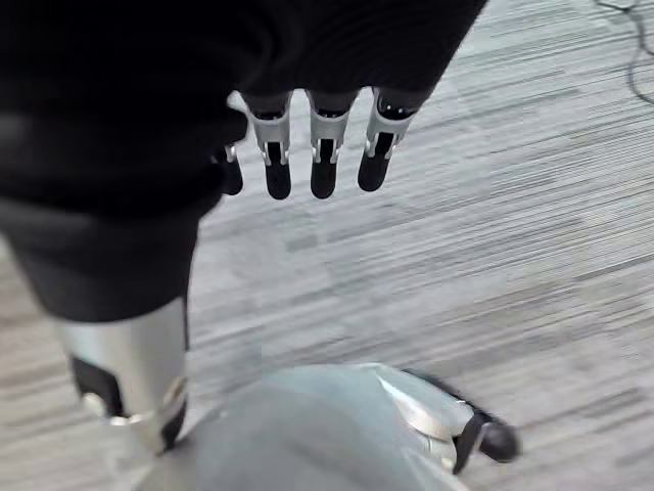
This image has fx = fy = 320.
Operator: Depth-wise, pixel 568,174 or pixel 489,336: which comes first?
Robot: Pixel 489,336.
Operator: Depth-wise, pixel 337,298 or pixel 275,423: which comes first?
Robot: Pixel 275,423.
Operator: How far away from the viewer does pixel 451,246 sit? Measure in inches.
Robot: 20.3 inches.
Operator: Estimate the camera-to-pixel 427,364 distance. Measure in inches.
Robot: 18.2 inches.
